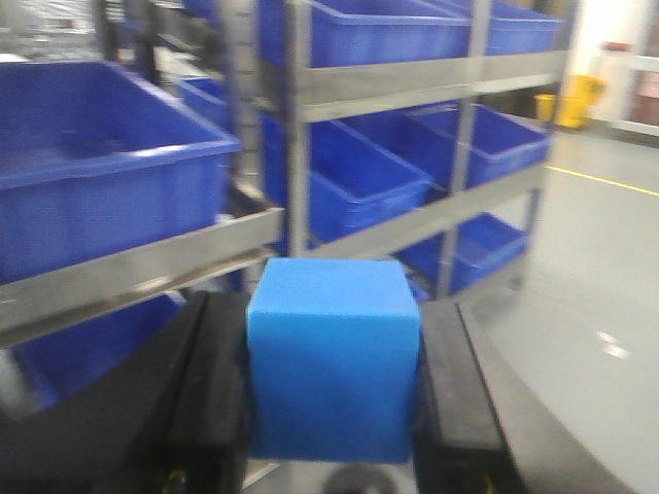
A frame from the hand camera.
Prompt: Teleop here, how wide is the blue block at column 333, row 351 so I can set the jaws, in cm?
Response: About 3.1 centimetres.

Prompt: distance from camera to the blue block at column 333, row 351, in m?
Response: About 0.094 metres.

